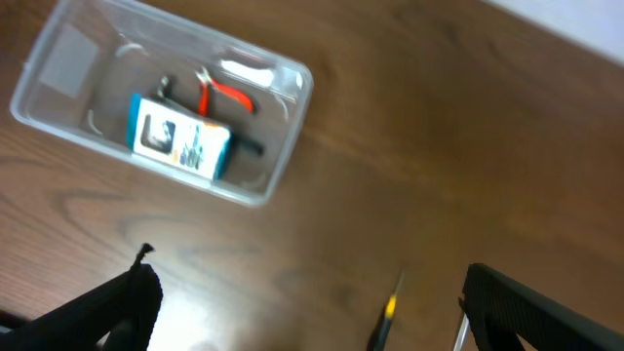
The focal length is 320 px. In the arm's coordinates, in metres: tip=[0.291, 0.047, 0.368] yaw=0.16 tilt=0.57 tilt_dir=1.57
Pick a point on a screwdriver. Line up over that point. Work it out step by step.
Screwdriver: pixel (380, 330)
Spot straight below the gripper: (283, 231)
Offset right in the image: about 0.144 m
Offset up in the image: about -0.141 m
Image right, in the arm's axes = (cos(yaw), sin(yaw)) = (cos(0.16), sin(0.16)) = (0.987, 0.159)
Image up, in the arm's axes = (-sin(yaw), cos(yaw)) = (-0.159, 0.987)
Move = offset right * image right + offset up * image up = 0.144 * (0.987, 0.159) + (-0.141) * (-0.159, 0.987) = (0.165, -0.116) m
Goal = tip + move = (0.291, 0.047) + (0.165, -0.116) = (0.456, -0.069) m
Length of the move = sqrt(0.165^2 + (-0.116)^2) = 0.202 m
Lined up before moving (within 0.02 m)? 0.202 >= 0.02, so no
